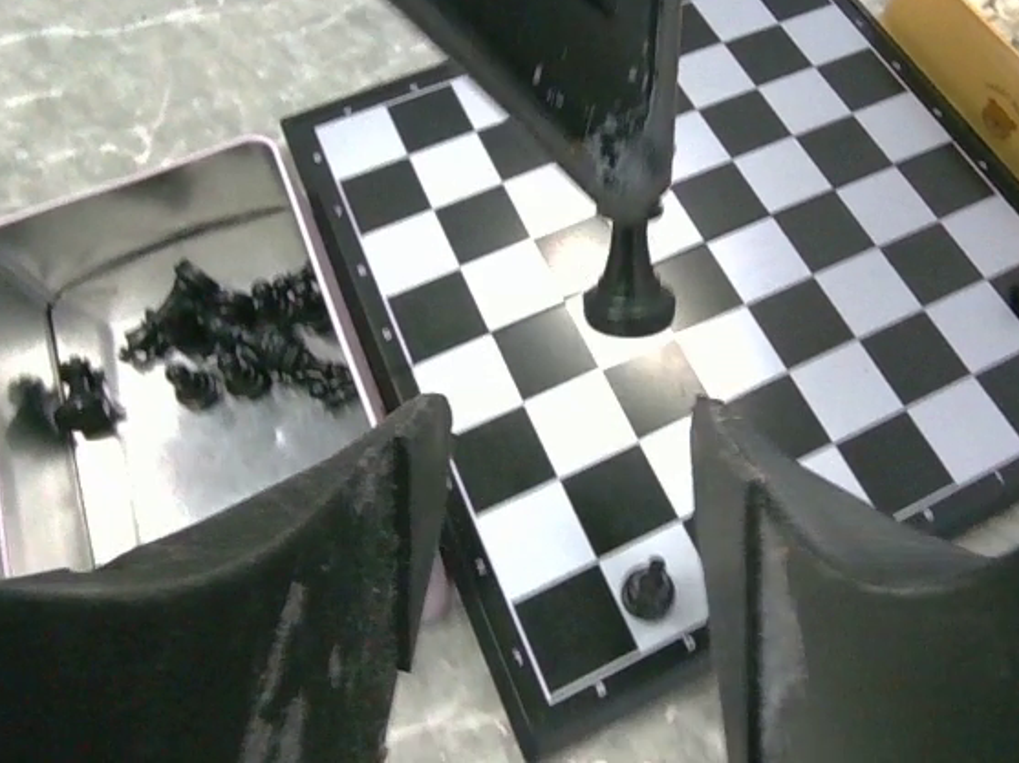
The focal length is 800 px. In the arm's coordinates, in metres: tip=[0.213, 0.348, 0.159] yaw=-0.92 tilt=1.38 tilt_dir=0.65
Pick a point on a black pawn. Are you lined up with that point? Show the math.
Black pawn: at (646, 593)
Going straight down, the gripper lands at: (580, 570)
Gap right in the picture ~ 0.022 m
Gap up in the picture ~ -0.008 m
Picture right, in the arm's axes = (cos(yaw), sin(yaw)) = (cos(-0.92), sin(-0.92)) = (0.606, -0.796)
Picture up, in the arm's axes = (-sin(yaw), cos(yaw)) = (0.796, 0.606)
Move = gap right * picture right + gap up * picture up = 0.022 * (0.606, -0.796) + (-0.008) * (0.796, 0.606) = (0.007, -0.022) m
Target = tip + move = (0.213, 0.348) + (0.007, -0.022) = (0.220, 0.326) m
Distance to move = sqrt(0.007**2 + (-0.022)**2) = 0.023 m
Lined up (within 0.02 m)? 0.023 >= 0.02, so no
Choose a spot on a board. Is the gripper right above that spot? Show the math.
Board: at (851, 236)
Going straight down, the gripper lands at: (580, 570)
Gap right in the picture ~ 0.110 m
Gap up in the picture ~ 0.133 m
Picture right, in the arm's axes = (cos(yaw), sin(yaw)) = (cos(-0.92), sin(-0.92)) = (0.606, -0.796)
Picture up, in the arm's axes = (-sin(yaw), cos(yaw)) = (0.796, 0.606)
Move = gap right * picture right + gap up * picture up = 0.110 * (0.606, -0.796) + 0.133 * (0.796, 0.606) = (0.173, -0.007) m
Target = tip + move = (0.213, 0.348) + (0.173, -0.007) = (0.386, 0.341) m
Distance to move = sqrt(0.173**2 + (-0.007)**2) = 0.173 m
Lined up (within 0.02 m)? 0.173 >= 0.02, so no
